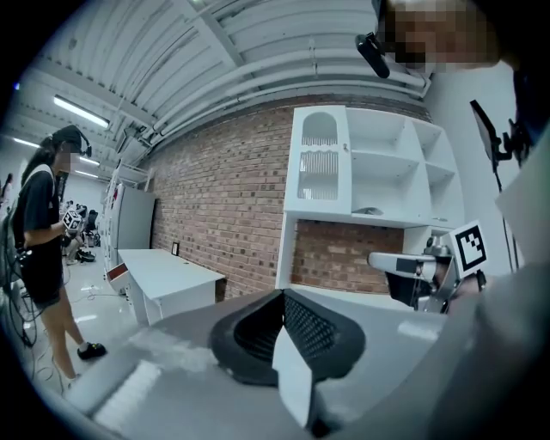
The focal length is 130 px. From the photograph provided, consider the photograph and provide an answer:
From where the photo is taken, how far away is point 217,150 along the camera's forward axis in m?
1.20

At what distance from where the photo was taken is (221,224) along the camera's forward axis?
108.1 cm

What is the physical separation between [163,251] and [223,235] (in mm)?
1020

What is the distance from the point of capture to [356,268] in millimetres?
737

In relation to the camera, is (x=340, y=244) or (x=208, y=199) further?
(x=208, y=199)

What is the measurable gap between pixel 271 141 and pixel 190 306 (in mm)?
1403

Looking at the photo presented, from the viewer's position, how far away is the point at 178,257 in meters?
1.21

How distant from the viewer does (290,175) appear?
1.954ft

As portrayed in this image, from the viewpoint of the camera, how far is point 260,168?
39.73 inches

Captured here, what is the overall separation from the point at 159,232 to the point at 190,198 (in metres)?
0.82

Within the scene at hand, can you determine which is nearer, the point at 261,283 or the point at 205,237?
the point at 261,283

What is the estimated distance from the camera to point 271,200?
3.130 ft

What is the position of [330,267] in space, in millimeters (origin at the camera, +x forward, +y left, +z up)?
(790, -339, -295)

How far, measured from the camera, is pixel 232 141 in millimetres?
1147

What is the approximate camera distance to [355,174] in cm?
71.8

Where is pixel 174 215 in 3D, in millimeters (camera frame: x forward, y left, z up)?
(1330, 1255, 89)

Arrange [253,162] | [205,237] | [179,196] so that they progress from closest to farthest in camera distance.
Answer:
[253,162]
[205,237]
[179,196]

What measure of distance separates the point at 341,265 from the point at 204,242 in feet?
3.82

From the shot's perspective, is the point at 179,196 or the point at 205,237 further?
the point at 179,196

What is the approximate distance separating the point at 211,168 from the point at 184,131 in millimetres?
1214

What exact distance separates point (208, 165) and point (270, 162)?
2.377 feet

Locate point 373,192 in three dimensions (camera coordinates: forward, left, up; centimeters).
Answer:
(68.4, -58.3, 18.3)

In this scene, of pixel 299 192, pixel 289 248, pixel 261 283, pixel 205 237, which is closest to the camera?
pixel 299 192
